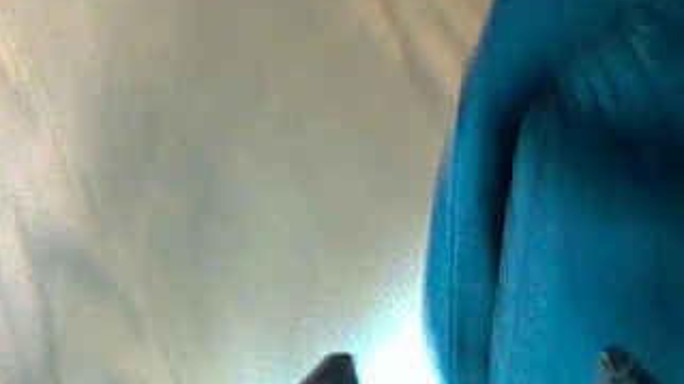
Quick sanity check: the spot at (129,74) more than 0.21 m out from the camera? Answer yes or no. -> Yes
